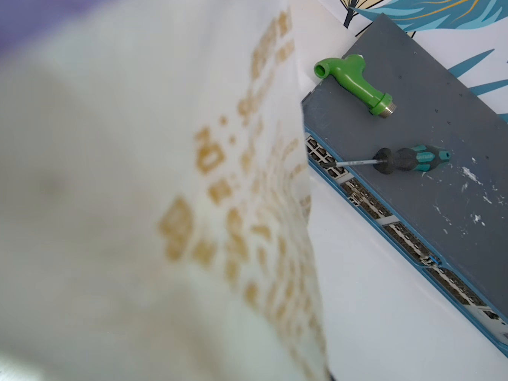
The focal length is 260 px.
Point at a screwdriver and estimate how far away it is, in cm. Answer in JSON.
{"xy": [422, 157], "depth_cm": 28.8}
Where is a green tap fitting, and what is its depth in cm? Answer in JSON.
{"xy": [347, 68], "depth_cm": 31.9}
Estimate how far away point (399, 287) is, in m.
0.301
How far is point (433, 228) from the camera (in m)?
0.291
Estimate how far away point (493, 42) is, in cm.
37.4
